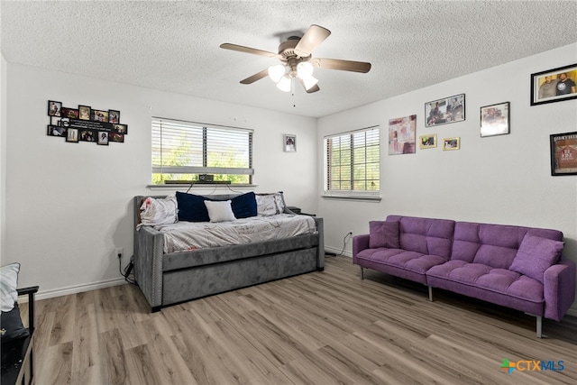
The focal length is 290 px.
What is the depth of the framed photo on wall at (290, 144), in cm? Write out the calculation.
Edges: (289, 134), (289, 152)
True span ≈ 33.2 cm
Span in pixels = 152 - 134 = 18 px
Distance = focal length · true span / span in pixels = 290 · 33.2 / 18 = 534.9 cm
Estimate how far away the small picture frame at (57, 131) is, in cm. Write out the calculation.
Edges: (46, 130), (66, 132)
True span ≈ 21.4 cm
Span in pixels = √((66 - 46)² + (132 - 130)²) = 20 px
Distance = focal length · true span / span in pixels = 290 · 21.4 / 20 = 310.3 cm
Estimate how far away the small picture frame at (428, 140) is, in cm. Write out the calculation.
Edges: (418, 141), (436, 141)
True span ≈ 23.9 cm
Span in pixels = 436 - 418 = 18 px
Distance = focal length · true span / span in pixels = 290 · 23.9 / 18 = 385.1 cm
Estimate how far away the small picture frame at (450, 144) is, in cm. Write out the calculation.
Edges: (442, 143), (460, 143)
True span ≈ 21.6 cm
Span in pixels = 460 - 442 = 18 px
Distance = focal length · true span / span in pixels = 290 · 21.6 / 18 = 348.0 cm
